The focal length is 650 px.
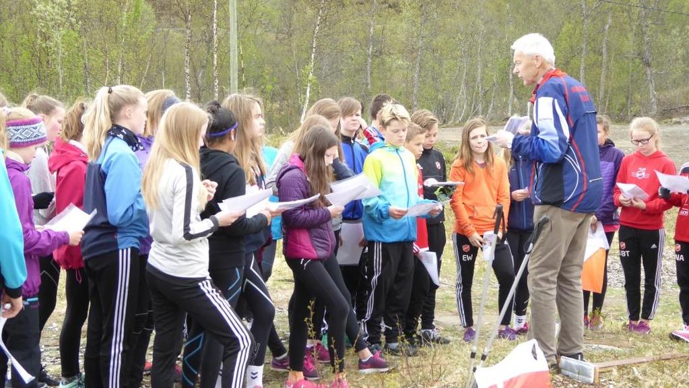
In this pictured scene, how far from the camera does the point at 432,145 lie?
19.3 feet

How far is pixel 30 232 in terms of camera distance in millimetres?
3436

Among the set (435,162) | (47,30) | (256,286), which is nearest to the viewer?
(256,286)

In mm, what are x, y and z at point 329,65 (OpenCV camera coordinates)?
(-851, -7369, 37344)

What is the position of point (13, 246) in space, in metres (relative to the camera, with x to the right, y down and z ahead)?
(-1.56, 0.25, 3.07)

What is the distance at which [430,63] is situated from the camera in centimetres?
4028

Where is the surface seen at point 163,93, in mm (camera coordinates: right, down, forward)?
(-1244, -689, 4480)

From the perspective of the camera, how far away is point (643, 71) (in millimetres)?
42531

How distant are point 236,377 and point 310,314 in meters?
1.03

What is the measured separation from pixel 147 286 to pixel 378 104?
2985mm

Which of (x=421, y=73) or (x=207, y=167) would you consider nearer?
(x=207, y=167)

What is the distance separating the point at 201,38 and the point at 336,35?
694 cm

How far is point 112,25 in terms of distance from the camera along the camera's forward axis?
941 inches

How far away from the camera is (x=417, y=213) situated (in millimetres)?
4859

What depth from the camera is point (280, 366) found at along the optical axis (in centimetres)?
488

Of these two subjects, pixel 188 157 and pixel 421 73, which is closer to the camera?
pixel 188 157

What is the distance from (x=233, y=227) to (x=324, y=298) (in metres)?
0.95

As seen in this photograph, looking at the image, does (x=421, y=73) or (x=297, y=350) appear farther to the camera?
(x=421, y=73)

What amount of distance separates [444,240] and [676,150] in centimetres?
2112

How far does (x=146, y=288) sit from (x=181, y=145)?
1074 mm

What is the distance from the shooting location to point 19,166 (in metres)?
3.56

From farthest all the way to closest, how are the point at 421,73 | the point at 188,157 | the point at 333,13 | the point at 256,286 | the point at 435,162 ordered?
the point at 421,73
the point at 333,13
the point at 435,162
the point at 256,286
the point at 188,157

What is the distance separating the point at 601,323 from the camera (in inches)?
246
